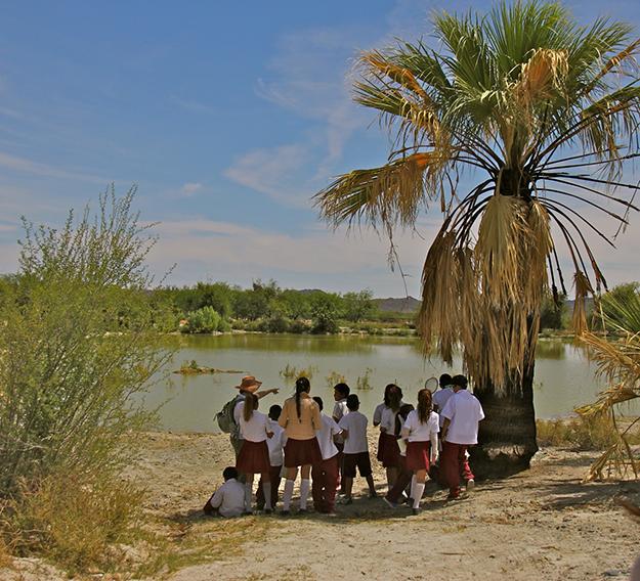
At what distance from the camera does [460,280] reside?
909 cm

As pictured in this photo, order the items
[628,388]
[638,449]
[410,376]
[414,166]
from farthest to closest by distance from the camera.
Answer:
[410,376]
[638,449]
[414,166]
[628,388]

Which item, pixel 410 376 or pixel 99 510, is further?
pixel 410 376

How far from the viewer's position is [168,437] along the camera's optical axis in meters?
14.6

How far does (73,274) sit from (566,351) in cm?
4956

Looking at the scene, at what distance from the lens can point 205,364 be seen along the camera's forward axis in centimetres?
3284

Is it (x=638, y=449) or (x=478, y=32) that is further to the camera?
(x=638, y=449)

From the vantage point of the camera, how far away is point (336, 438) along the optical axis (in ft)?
28.2

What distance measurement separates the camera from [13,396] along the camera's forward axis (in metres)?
6.14

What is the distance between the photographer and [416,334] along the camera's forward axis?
9.55m

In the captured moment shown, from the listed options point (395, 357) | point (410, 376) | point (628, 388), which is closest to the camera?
point (628, 388)

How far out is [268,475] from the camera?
8.30 m

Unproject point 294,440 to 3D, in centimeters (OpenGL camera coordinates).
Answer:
(-28, -163, -805)

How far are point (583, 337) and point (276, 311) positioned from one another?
69984 millimetres

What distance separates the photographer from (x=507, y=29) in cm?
899

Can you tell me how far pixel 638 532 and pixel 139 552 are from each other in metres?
4.12

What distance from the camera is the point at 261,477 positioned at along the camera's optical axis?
8484 millimetres

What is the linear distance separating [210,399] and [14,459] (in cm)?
1568

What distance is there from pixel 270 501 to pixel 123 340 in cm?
282

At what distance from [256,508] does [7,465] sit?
128 inches

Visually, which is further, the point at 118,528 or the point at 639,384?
the point at 639,384

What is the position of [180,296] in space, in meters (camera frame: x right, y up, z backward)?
(-13.58, -0.55, -72.25)

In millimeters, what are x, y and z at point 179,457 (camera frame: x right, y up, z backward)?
(-2318, -2766, -12242)
